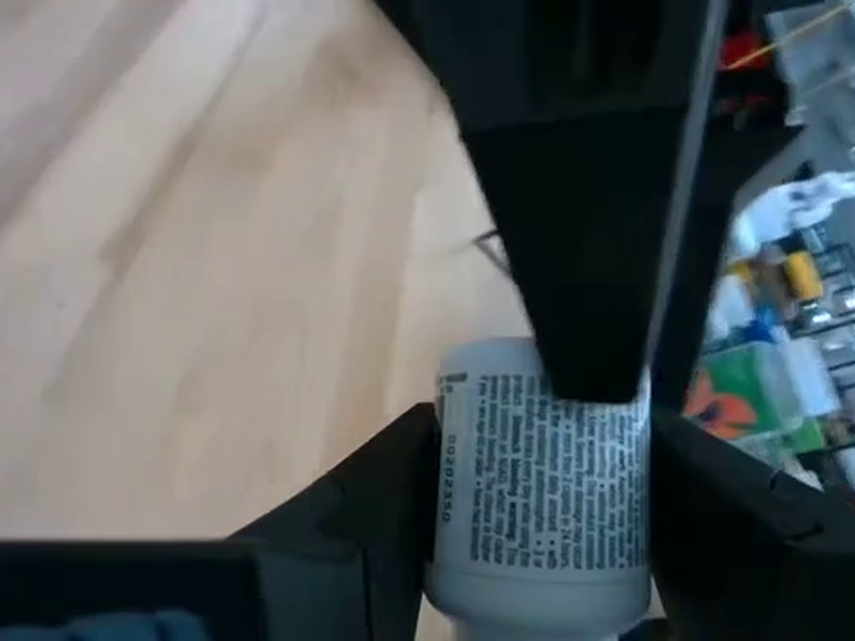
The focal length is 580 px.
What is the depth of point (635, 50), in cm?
7.1
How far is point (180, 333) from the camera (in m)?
0.30
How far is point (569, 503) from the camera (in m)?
0.08
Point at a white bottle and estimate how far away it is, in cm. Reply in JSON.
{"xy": [537, 572], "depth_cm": 7.6}
